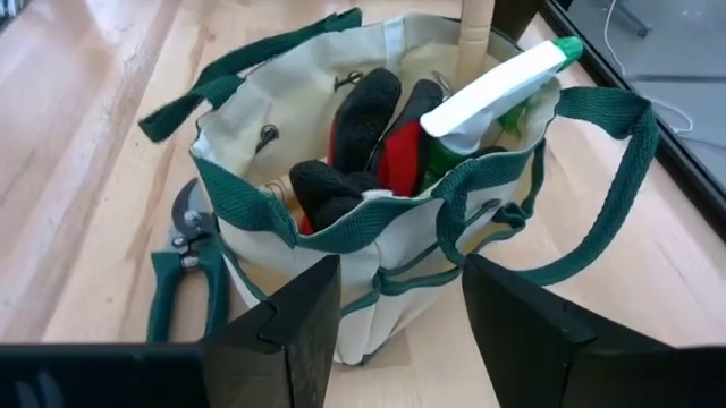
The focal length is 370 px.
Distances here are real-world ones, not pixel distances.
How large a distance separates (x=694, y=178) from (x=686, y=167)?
0.56 inches

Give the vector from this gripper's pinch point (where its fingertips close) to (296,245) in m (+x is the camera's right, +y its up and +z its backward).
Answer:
(-0.035, 0.005, -0.021)

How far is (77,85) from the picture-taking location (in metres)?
0.39

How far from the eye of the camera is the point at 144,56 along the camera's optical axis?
1.401ft

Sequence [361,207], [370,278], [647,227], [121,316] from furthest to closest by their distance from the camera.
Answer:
[647,227] → [121,316] → [370,278] → [361,207]

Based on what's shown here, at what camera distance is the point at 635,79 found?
2.05 m

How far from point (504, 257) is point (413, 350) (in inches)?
4.32

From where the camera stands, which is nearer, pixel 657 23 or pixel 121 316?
pixel 121 316

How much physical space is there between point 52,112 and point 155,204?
170 millimetres

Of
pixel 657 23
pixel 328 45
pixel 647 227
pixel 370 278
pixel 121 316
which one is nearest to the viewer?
pixel 370 278

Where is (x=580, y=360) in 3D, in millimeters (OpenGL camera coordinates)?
(33, -24, -57)

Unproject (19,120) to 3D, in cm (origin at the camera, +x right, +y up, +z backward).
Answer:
(-32.9, 8.3, -34.8)

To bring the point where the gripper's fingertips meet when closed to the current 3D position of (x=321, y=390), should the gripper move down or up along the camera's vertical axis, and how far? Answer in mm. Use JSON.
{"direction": "down", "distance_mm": 24}

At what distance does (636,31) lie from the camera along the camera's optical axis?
2.39 meters

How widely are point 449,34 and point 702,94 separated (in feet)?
8.45

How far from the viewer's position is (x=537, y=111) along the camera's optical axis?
0.18 metres

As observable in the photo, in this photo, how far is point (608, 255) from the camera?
308mm

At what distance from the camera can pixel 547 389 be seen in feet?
0.22

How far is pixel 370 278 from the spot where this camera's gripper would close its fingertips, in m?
0.04

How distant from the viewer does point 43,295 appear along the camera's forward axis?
251 mm

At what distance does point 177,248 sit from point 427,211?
21.7cm

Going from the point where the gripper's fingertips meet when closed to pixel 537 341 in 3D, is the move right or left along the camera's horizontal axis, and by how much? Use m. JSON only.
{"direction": "right", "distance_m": 0.021}

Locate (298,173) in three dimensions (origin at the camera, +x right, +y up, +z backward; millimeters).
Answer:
(-27, 13, -147)

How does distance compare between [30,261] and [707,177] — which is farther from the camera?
[707,177]

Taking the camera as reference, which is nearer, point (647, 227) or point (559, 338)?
point (559, 338)

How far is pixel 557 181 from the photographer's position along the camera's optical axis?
1.165ft

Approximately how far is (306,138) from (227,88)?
0.06 m
